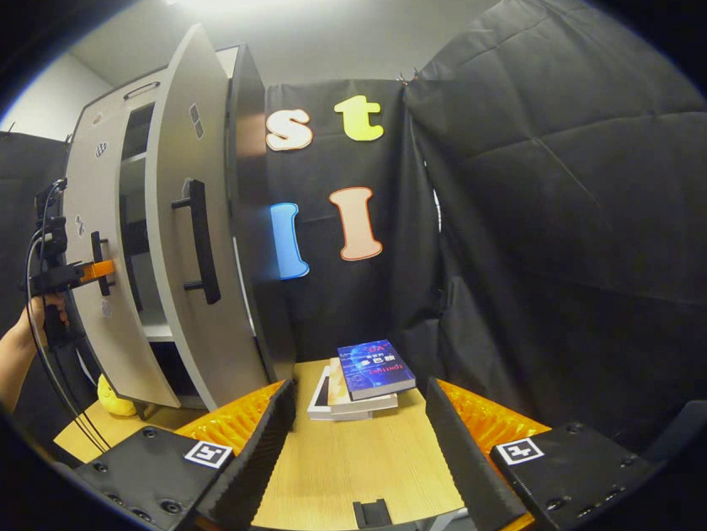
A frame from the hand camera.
Measured from the camera, the spot at (420, 263) is 493 millimeters away.
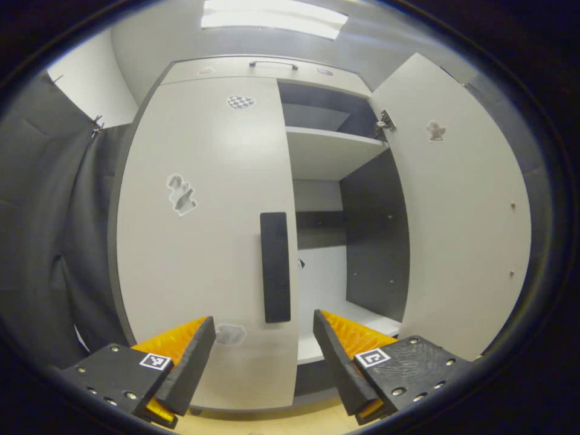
Measured from the camera, the spot at (358, 140) is 375 millimeters away.
